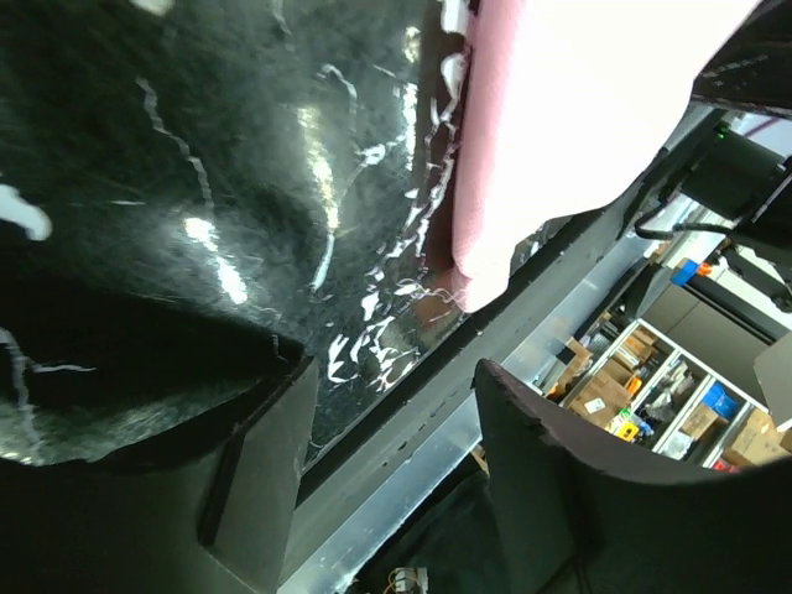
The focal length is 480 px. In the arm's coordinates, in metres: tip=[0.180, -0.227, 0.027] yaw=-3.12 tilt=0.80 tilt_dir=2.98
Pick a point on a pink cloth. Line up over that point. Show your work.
Pink cloth: pixel (529, 167)
Where the gripper would land: (348, 324)
Error right in the image ~ 0.066 m
Error up in the image ~ 0.034 m
Image right, in the arm's axes = (cos(yaw), sin(yaw)) = (cos(-3.12), sin(-3.12)) = (-1.000, -0.022)
Image up, in the arm's axes = (-sin(yaw), cos(yaw)) = (0.022, -1.000)
Move = error right * image right + error up * image up = 0.066 * (-1.000, -0.022) + 0.034 * (0.022, -1.000) = (-0.065, -0.035) m
Goal = tip + move = (0.180, -0.227) + (-0.065, -0.035) = (0.115, -0.262) m
Distance to move = sqrt((-0.065)**2 + (-0.035)**2) = 0.074 m
Lined up before moving (within 0.02 m)? 0.074 >= 0.02, so no
